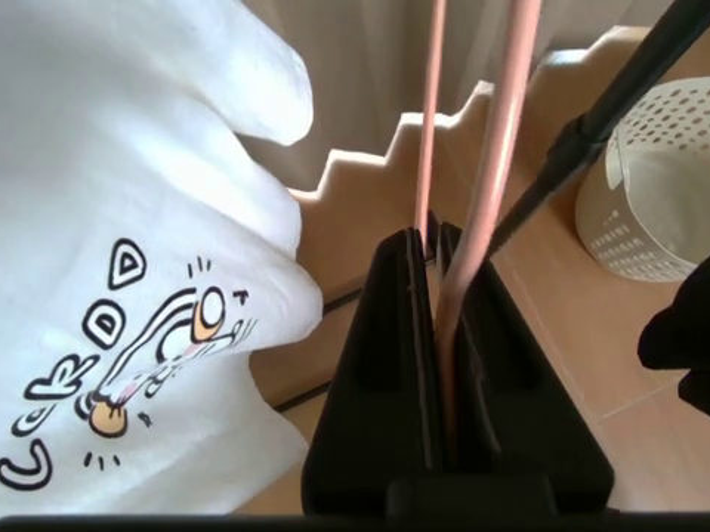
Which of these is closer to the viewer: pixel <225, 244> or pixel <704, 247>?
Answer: Pixel <225, 244>.
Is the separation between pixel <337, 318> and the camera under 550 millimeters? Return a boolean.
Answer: False
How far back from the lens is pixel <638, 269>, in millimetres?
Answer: Approx. 961 millimeters.
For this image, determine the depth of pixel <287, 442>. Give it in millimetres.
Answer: Approx. 655 millimeters.
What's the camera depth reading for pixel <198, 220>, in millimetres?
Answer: Approx. 413 millimeters.
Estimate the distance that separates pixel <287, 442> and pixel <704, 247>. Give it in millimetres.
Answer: Approx. 1011 millimeters.
